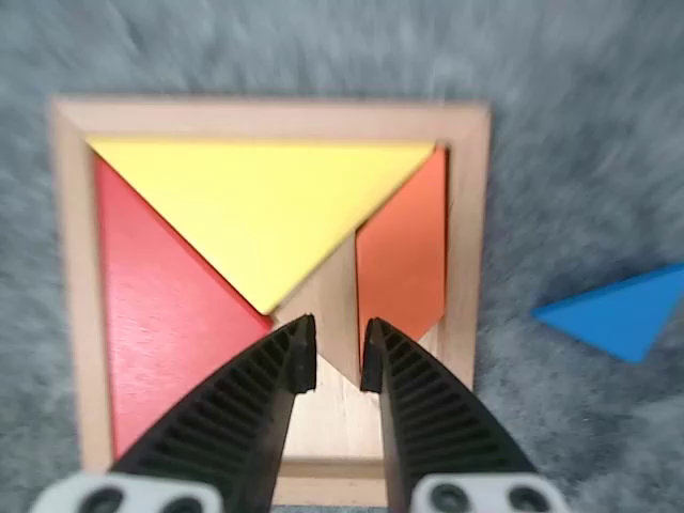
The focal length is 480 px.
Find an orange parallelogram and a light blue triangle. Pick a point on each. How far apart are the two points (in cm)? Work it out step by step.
Orange parallelogram: pixel (400, 268), depth ≈ 13.9 cm
Light blue triangle: pixel (620, 313), depth ≈ 14.4 cm
Difference in the image plane ≈ 6.7 cm
Depth difference = 14.4 - 13.9 = 0.5 cm
Total distance = √(difference in the image plane² + depth difference²) = √(6.7² + 0.5²) = 6.7 cm
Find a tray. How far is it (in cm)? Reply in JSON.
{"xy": [469, 224], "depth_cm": 13.8}
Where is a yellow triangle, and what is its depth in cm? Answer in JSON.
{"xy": [262, 207], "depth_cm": 13.7}
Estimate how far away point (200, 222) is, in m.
0.138
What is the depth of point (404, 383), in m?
0.102
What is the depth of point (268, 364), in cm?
10.6
